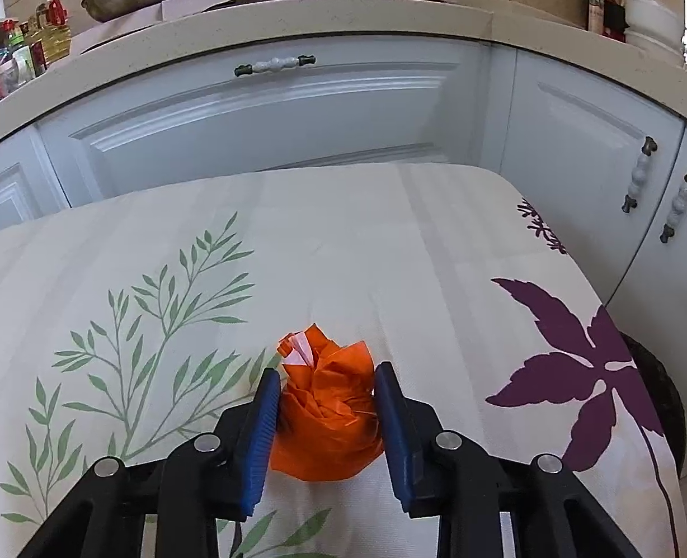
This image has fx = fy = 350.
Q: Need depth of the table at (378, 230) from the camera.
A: 228 mm
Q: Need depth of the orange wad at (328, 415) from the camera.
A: 96 mm
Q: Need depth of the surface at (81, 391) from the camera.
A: 138 mm
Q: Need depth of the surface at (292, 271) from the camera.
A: 202 mm
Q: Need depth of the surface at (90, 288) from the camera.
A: 198 mm
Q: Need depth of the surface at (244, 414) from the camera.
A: 87 mm
